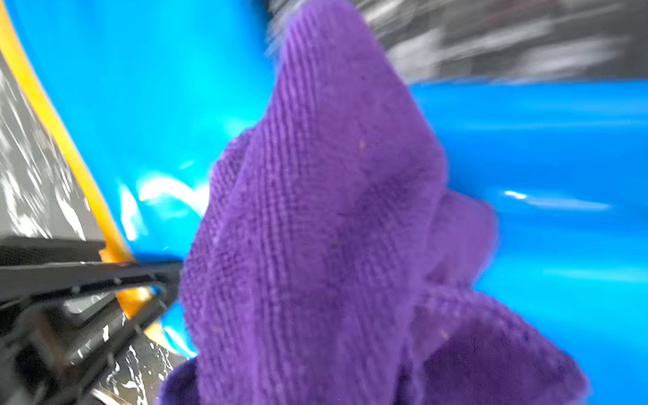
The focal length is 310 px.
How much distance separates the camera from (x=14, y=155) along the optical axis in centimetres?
26.3

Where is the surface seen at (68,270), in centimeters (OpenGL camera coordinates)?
(-9.3, -2.3, -10.6)

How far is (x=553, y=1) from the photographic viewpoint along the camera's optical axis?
112 millimetres

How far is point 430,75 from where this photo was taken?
130 millimetres

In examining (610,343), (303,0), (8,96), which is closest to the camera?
(610,343)

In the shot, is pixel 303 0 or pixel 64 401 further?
pixel 303 0

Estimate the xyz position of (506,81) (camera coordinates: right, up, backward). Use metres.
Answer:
(0.068, 0.042, -0.121)

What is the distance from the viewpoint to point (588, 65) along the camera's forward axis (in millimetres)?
112

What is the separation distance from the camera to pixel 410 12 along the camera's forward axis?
0.128 metres

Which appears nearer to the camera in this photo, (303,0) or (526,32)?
(526,32)

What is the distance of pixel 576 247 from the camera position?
4.29 inches

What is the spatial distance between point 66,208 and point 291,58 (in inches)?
11.13

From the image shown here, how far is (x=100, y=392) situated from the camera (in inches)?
11.34

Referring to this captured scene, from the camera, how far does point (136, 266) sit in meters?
0.127

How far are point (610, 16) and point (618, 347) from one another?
0.338 ft

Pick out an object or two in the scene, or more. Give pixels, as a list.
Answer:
- purple cloth (313, 250)
